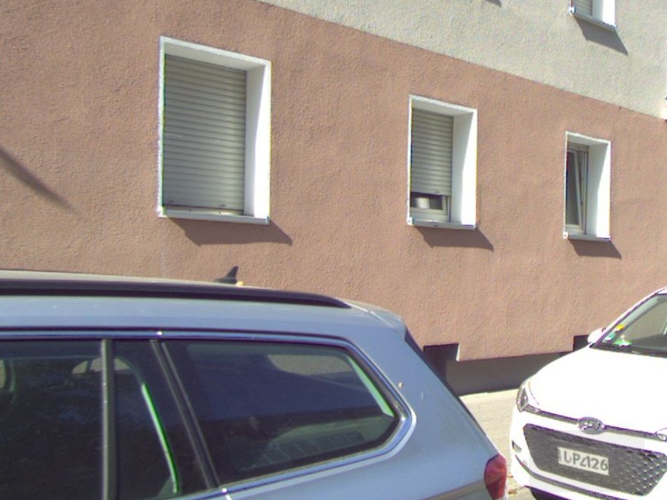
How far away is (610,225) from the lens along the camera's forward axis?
10583mm

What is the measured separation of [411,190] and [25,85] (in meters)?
4.60

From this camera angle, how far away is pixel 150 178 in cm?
633

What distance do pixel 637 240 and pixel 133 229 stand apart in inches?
301

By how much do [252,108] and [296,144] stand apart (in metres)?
0.51

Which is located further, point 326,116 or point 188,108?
point 326,116

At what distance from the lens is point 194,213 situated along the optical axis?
655 centimetres

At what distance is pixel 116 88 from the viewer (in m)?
6.20

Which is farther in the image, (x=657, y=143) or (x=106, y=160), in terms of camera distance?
(x=657, y=143)

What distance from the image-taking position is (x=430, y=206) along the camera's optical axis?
8924 mm

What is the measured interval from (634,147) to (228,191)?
256 inches

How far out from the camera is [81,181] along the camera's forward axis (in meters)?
6.02

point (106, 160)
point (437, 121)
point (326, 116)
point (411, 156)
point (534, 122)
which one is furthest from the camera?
point (534, 122)

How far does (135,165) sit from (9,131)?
961mm

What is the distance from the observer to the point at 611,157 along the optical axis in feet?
34.8

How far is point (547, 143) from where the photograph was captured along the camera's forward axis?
961 centimetres

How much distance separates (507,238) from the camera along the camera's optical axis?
361 inches

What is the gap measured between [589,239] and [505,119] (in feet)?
7.23

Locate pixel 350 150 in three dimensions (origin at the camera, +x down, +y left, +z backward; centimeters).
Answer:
(-95, -18, -769)

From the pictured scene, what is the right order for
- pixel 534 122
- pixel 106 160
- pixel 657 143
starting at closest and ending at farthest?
pixel 106 160, pixel 534 122, pixel 657 143

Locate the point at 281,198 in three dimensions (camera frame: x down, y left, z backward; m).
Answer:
(-0.46, 0.47, -7.13)

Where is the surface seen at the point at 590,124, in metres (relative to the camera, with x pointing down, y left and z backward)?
(-1.61, -3.44, -10.19)

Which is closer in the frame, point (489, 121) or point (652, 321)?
point (652, 321)
